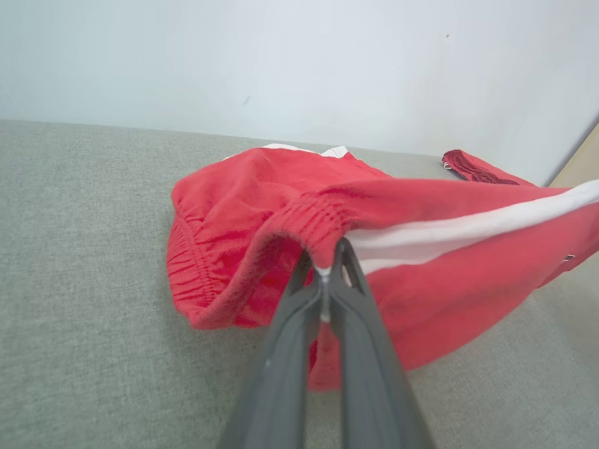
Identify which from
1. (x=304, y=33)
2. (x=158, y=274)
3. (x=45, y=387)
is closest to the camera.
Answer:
(x=45, y=387)

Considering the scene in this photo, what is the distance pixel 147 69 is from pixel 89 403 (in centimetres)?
47.4

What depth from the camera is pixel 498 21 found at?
0.665 m

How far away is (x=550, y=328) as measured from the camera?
0.872ft

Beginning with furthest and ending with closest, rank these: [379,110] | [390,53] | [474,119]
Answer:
[474,119] → [379,110] → [390,53]

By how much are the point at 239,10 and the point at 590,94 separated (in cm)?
118.8

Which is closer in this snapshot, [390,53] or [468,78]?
[390,53]

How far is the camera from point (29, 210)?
20.6cm

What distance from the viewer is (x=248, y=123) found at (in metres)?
0.583

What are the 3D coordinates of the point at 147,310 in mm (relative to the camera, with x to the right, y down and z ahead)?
(-82, 47, 173)

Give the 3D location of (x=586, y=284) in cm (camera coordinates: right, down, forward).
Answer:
(35.8, 7.5, 35.6)

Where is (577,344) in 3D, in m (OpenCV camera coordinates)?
(0.259, 0.112, 0.263)

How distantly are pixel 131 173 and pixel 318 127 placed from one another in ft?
1.466

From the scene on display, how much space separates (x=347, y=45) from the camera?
0.570m

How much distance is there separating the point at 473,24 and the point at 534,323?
0.661 metres

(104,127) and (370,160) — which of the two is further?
(370,160)

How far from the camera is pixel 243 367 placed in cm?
16.3

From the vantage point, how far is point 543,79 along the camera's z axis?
83.6 centimetres

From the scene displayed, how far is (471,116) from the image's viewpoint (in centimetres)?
80.5

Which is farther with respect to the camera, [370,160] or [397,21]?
[397,21]

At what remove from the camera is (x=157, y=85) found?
0.492 m

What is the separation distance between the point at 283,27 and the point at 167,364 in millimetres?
526

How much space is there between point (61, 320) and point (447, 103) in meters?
0.834
